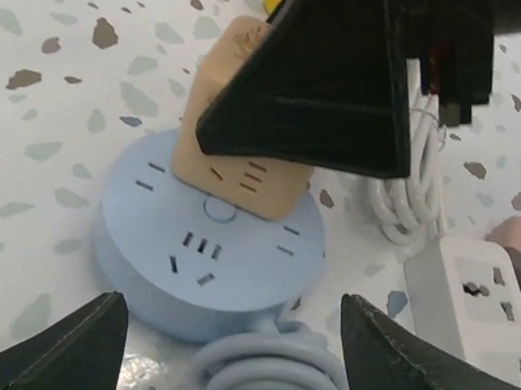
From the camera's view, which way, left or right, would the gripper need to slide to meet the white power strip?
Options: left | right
right

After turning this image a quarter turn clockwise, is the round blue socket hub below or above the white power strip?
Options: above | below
above

